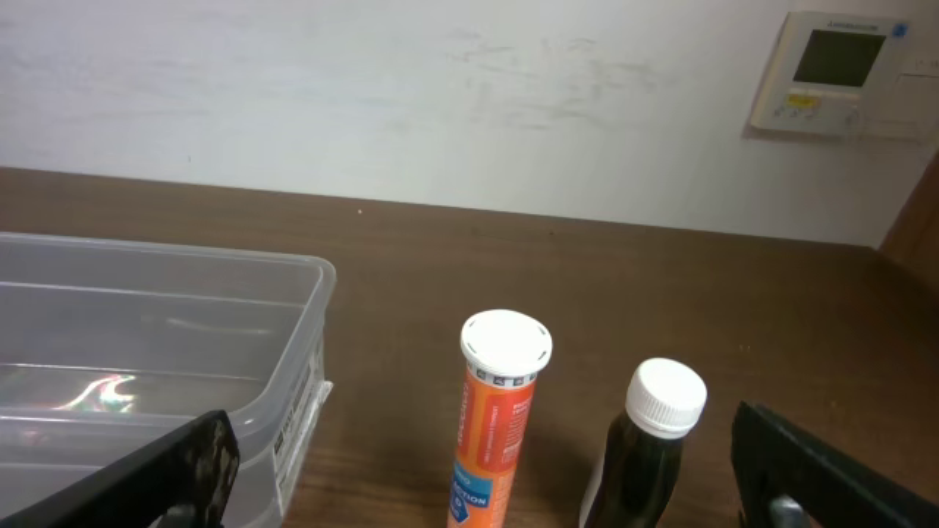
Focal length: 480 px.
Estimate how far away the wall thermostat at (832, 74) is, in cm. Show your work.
Actual size ≈ 14.6 cm
Opposite edges: (768, 68), (894, 80)
Size in the image = √((894 − 768)² + (80 − 68)²) = 127 px
Distance = focal length × actual size / size in the image = 480 × 14.6 / 127 = 55.2 cm
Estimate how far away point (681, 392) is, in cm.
19.0
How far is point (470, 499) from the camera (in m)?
0.20
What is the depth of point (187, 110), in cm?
58.2
